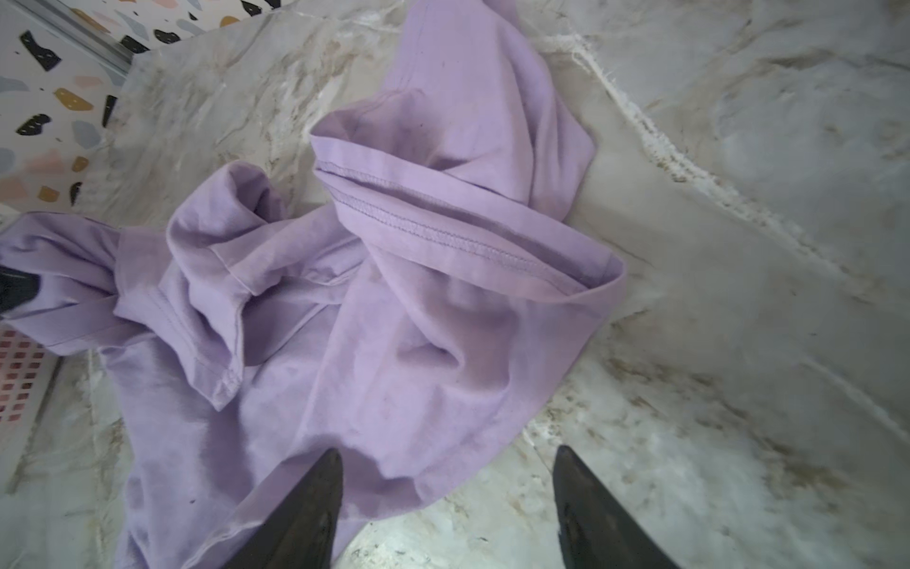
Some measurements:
Input: If the sleeve at (217, 275) rolls and bumps the stitched hem at (441, 235), does the stitched hem at (441, 235) get pushed right or left as the camera sees it?
Output: right
Input: For 'the gripper does not have the sleeve at (217, 275) on its ___ side' to be inaccurate in the camera view, which word goes in the blank, right or left?
Output: left
